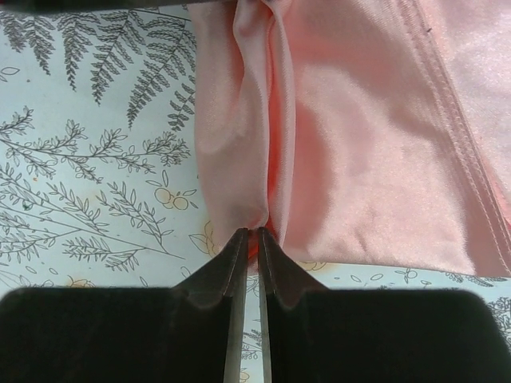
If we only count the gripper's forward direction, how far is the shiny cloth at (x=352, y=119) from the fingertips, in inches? About 1.5 inches.
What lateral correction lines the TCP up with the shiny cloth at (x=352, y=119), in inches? That's 1.8 inches right.
